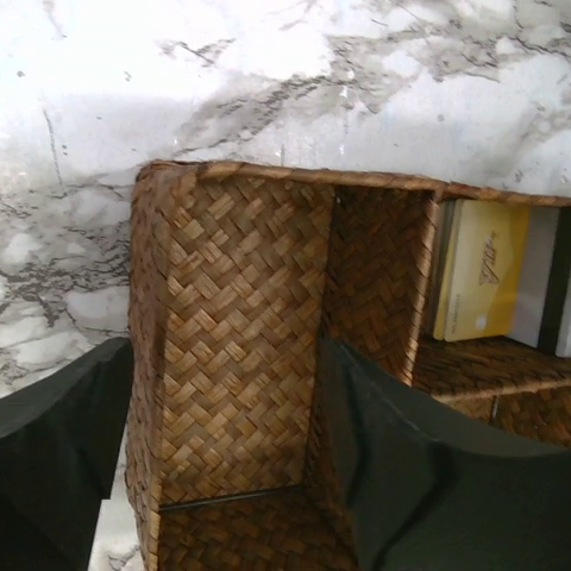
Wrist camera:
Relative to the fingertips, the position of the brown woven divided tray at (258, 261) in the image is higher.
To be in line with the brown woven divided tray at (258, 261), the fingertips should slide 0.5 in to the right.
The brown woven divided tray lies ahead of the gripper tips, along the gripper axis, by 3.6 in.
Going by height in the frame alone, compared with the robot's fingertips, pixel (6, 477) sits lower.
